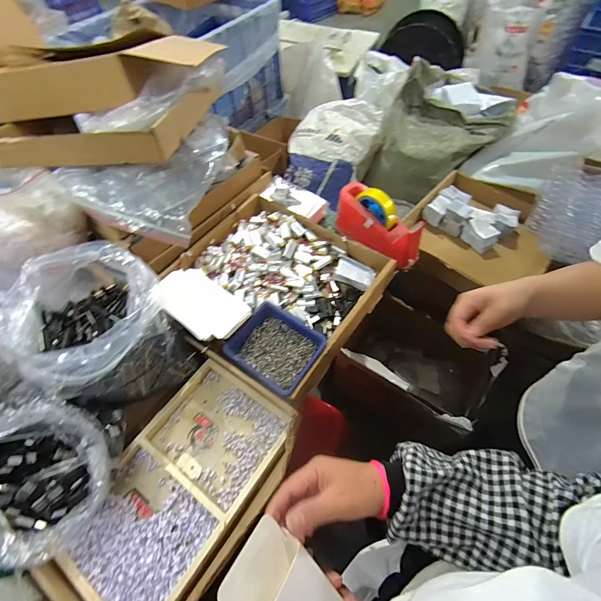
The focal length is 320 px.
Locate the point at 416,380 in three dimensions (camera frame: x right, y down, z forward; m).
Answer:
(0.425, 0.293, 1.184)

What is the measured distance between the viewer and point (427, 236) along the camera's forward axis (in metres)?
0.944

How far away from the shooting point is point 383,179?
4.823 ft

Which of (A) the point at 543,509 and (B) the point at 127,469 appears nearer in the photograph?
(A) the point at 543,509

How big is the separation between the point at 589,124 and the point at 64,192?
160.3 cm

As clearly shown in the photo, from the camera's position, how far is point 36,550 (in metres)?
0.397

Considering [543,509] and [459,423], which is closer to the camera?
[543,509]

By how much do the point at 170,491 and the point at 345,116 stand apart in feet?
4.649

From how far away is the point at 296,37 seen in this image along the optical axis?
220.7 cm

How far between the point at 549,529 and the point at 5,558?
600 millimetres

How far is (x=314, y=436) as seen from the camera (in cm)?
80.1

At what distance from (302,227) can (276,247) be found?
7.6 cm

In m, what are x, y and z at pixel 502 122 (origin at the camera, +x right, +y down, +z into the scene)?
(0.769, -0.679, 1.231)

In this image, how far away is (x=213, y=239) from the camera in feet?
2.332

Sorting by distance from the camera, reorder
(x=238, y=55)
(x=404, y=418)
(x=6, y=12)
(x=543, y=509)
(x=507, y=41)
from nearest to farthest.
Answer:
(x=543, y=509)
(x=6, y=12)
(x=404, y=418)
(x=238, y=55)
(x=507, y=41)

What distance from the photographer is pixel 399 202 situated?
1.382 m

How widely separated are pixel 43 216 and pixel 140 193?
17.6 centimetres

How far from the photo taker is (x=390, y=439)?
3.885ft

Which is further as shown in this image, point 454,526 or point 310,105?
point 310,105

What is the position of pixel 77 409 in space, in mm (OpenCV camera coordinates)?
(-322, 157, 467)

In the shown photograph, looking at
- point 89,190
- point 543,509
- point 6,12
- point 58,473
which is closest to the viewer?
point 543,509

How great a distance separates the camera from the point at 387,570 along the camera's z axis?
341 mm

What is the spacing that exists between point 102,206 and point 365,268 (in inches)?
20.05
